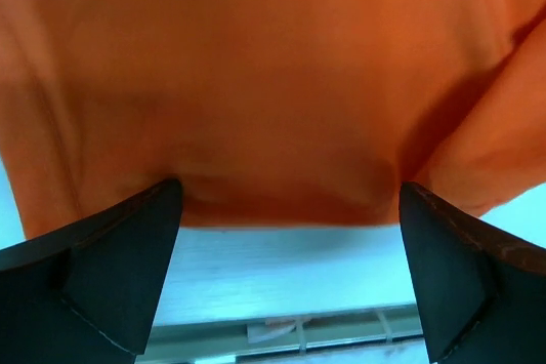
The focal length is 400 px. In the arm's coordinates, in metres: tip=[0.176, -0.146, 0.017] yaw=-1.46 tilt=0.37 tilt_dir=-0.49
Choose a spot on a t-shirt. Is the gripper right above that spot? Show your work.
T-shirt: at (293, 53)
Spot straight below the gripper: (285, 181)
Error right in the picture ≈ 0.004 m
Error up in the picture ≈ 0.050 m
Picture right, in the arm's axes = (cos(yaw), sin(yaw)) = (cos(-1.46), sin(-1.46)) = (0.111, -0.994)
Picture up, in the arm's axes = (-sin(yaw), cos(yaw)) = (0.994, 0.111)
Move = error right × picture right + error up × picture up = 0.004 × (0.111, -0.994) + 0.050 × (0.994, 0.111) = (0.050, 0.002) m
Target = tip + move = (0.176, -0.146) + (0.050, 0.002) = (0.226, -0.144) m
Length of the move = √(0.050² + 0.002²) = 0.050 m
Lined up (within 0.02 m)? 0.050 ≥ 0.02, so no
